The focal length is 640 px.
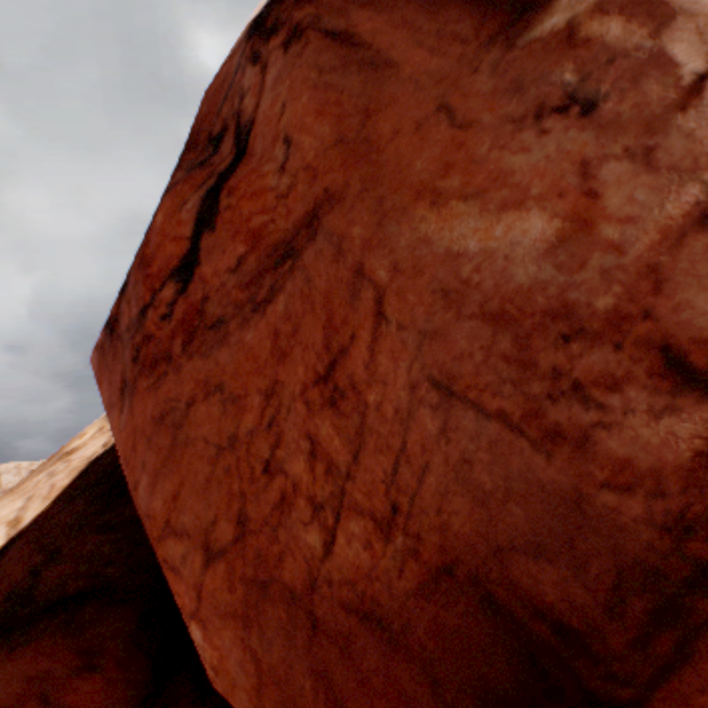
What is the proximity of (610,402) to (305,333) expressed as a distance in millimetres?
3096

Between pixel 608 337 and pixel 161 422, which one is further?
pixel 161 422

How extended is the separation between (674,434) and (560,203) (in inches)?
70.2

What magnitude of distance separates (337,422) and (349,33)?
3657 millimetres

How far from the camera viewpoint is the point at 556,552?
397 cm

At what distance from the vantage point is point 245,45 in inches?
308

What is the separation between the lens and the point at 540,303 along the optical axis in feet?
14.2

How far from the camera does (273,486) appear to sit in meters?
6.32

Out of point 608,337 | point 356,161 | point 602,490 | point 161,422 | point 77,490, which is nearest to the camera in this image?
point 602,490

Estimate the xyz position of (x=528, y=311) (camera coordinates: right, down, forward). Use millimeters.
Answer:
(1202, -278, 4353)

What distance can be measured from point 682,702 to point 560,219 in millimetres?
3191

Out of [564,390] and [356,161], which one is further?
[356,161]

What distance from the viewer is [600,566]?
3754 millimetres

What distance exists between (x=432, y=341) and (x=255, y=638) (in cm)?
365

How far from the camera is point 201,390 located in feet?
22.9

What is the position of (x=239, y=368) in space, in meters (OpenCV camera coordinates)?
(-1.16, 0.17, 6.69)

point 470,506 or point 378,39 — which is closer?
point 470,506

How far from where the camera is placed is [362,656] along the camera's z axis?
5.30 m

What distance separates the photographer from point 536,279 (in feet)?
14.4

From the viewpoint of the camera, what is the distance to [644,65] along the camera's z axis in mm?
4392

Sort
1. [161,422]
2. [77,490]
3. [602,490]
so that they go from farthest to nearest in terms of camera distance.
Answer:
[77,490]
[161,422]
[602,490]

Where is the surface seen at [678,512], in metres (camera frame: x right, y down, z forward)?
(1.84, 0.90, 3.45)

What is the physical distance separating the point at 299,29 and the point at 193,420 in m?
4.15
